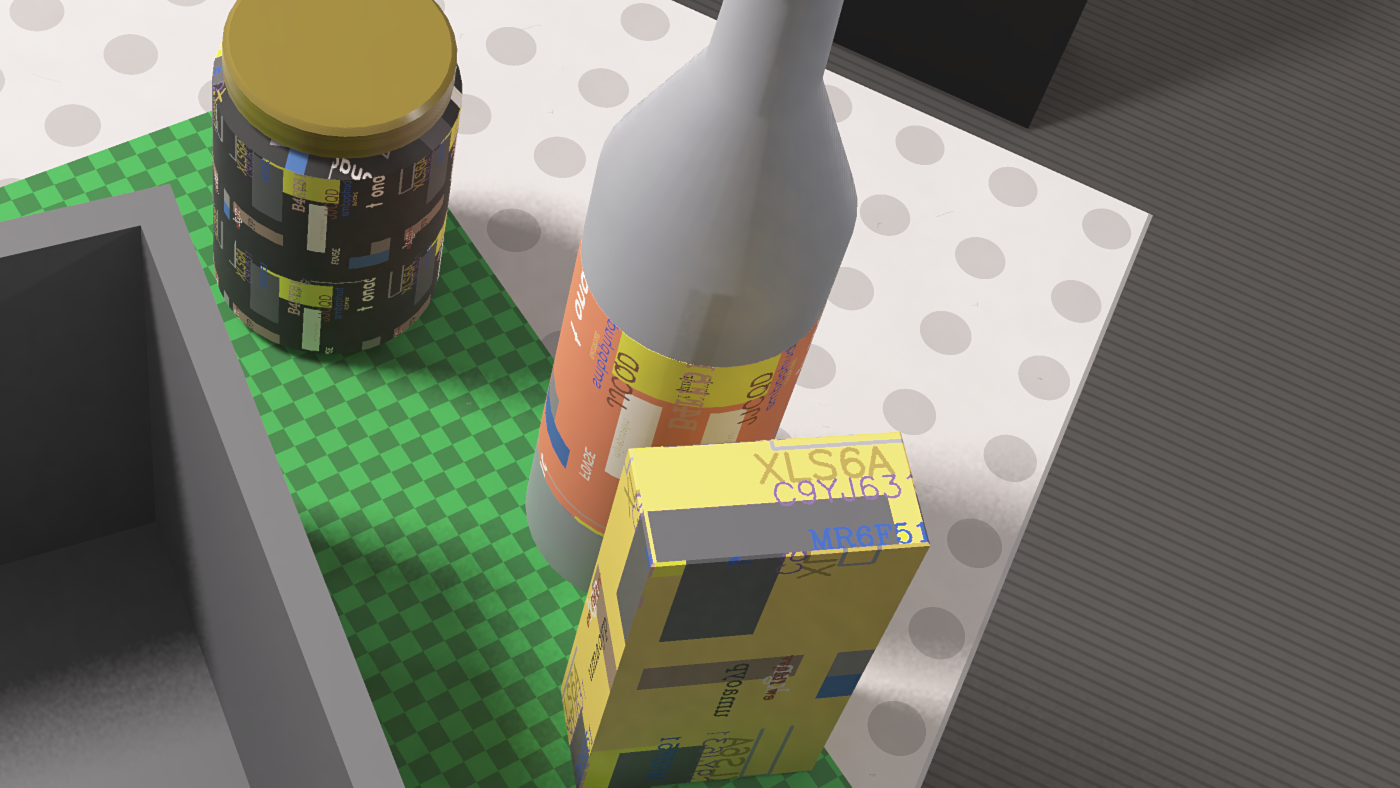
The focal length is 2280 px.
> How far away does the jar @ (332, 166) sit from the point where this was shot? A rough figure will do.
73 cm.
> camera to the spot at (573, 355) distance pls
A rough figure will do.
70 cm.
> Which is further off, the box @ (737, 605) or the spot at (333, 265)?
The spot at (333, 265).
